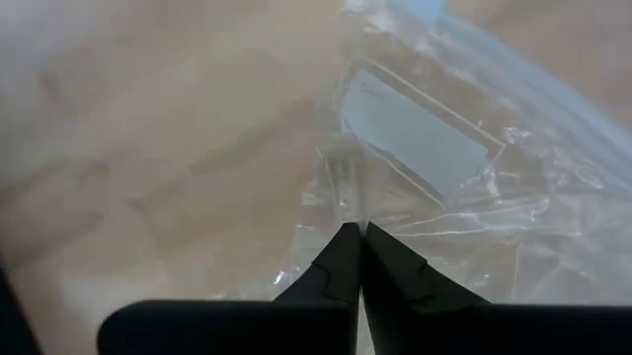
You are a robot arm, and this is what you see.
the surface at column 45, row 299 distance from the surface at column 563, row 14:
25.2 centimeters.
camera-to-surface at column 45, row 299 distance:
14.6 centimeters.
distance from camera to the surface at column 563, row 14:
12.3 centimeters.
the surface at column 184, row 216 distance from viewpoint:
13.9 centimeters.
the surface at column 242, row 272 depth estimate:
13.5 centimeters.
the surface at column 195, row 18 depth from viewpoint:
14.1 centimeters.
